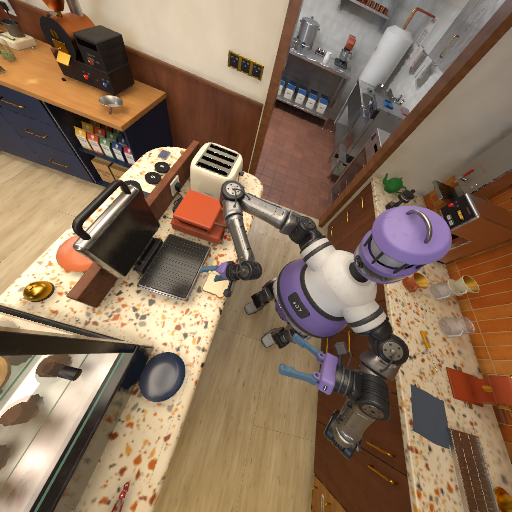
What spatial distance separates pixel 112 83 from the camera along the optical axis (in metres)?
1.369

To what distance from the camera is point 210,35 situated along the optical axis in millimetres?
1298

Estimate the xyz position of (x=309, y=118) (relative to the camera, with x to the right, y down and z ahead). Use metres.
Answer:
(1.214, -3.120, 4.104)

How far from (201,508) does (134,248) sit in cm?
172.9

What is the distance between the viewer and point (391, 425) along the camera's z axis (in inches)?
36.50

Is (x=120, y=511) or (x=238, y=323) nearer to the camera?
(x=120, y=511)

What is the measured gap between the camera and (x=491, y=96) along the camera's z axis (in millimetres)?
1216

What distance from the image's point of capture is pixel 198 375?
0.719 meters

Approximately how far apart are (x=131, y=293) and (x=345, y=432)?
91.3cm

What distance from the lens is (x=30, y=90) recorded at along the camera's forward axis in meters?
1.256

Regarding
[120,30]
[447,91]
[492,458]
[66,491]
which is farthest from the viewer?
[120,30]

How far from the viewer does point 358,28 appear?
319.5 cm

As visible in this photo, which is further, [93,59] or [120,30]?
[120,30]

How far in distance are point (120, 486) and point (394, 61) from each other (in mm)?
5497

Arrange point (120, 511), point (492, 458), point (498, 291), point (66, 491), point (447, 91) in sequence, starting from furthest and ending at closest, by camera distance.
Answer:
point (447, 91)
point (498, 291)
point (492, 458)
point (120, 511)
point (66, 491)

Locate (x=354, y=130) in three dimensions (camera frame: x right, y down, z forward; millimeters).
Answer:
(1509, -1923, 2771)

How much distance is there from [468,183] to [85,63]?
2.978 m

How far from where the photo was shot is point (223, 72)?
1450 millimetres

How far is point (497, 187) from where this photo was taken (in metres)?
1.276

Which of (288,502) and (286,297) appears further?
(288,502)

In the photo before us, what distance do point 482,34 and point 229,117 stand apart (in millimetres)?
1711

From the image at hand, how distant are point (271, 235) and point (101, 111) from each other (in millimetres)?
1845

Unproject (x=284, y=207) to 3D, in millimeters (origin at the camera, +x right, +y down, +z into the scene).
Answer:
(411, -700, 2610)
